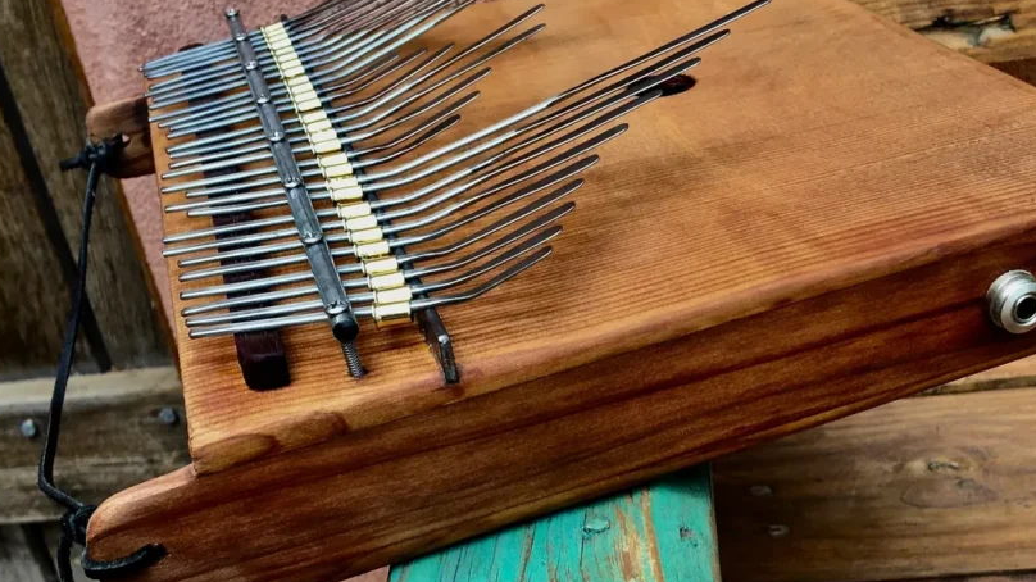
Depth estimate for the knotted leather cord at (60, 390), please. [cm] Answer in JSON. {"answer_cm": 45.8}
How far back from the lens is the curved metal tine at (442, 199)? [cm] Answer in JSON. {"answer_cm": 43.3}
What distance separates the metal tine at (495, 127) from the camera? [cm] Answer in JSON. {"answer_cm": 44.4}
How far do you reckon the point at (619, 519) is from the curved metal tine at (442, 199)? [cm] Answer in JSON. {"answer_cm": 9.4}
